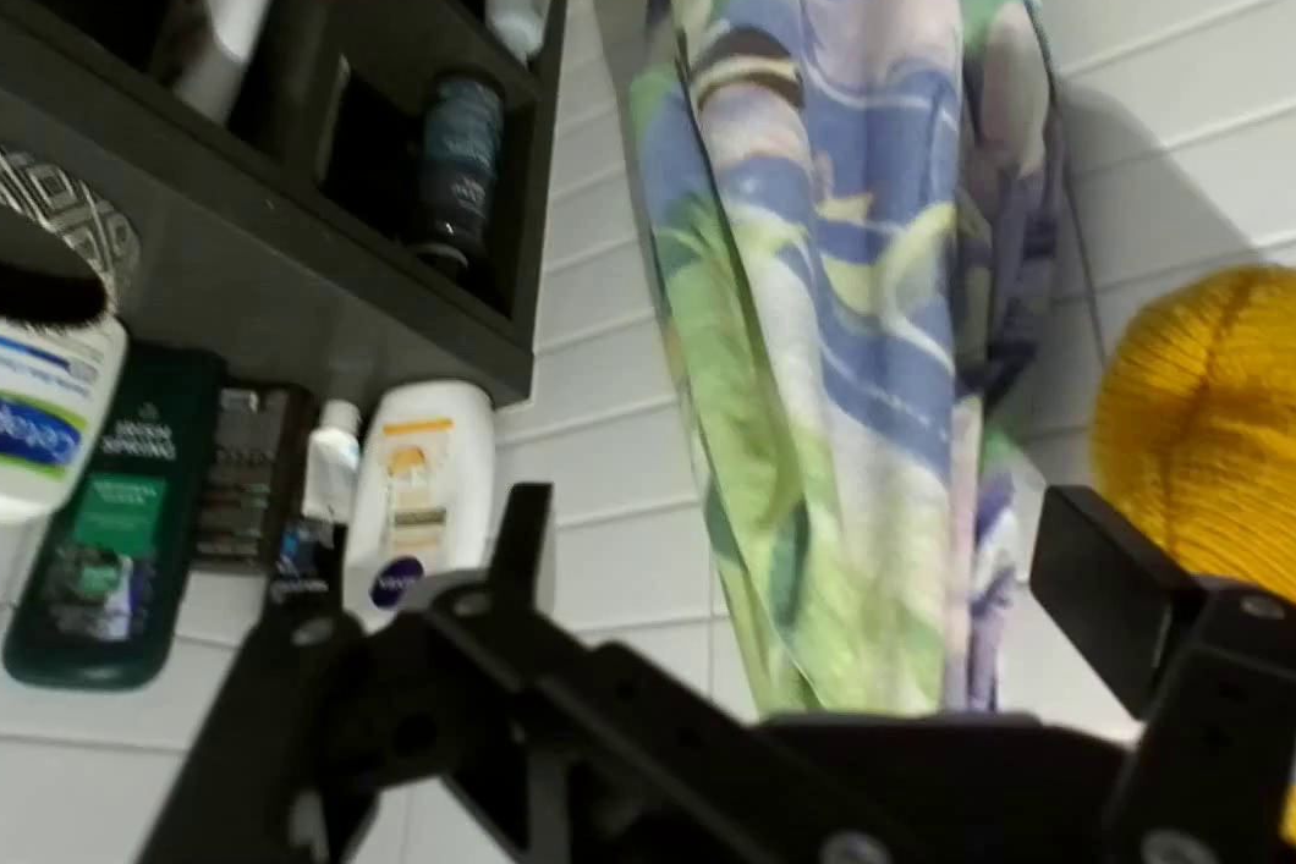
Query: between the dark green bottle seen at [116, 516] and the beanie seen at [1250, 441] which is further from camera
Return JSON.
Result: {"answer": "dark green bottle"}
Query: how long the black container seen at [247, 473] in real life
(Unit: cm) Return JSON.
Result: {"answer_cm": 13.7}
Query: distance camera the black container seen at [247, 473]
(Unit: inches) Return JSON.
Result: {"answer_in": 25.2}
